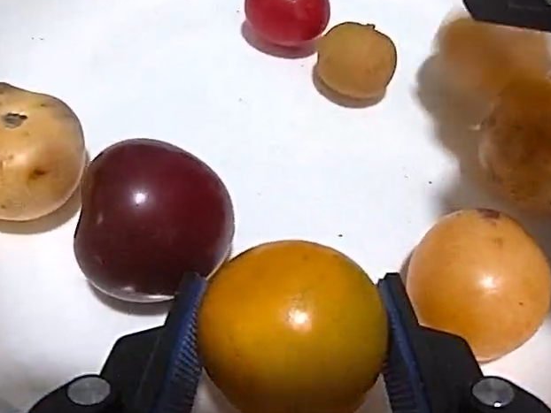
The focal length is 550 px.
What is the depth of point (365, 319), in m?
0.09
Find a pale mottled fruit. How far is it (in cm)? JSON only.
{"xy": [7, 149], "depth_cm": 12.9}
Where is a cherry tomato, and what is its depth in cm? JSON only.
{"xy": [285, 7], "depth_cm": 19.4}
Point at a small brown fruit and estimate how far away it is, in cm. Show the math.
Location: (354, 62)
Edge pixels: (315, 57), (395, 69)
Apparent size = sqrt((395 - 315)^2 + (69 - 57)^2) = 81 px
Real size ≈ 2.8 cm
Distance = focal length * real size / apparent size = 550 * 2.8 / 81 = 19.0 cm
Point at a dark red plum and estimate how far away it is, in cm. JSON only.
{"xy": [153, 217], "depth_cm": 11.8}
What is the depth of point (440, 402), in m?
0.08
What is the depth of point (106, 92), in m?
0.19
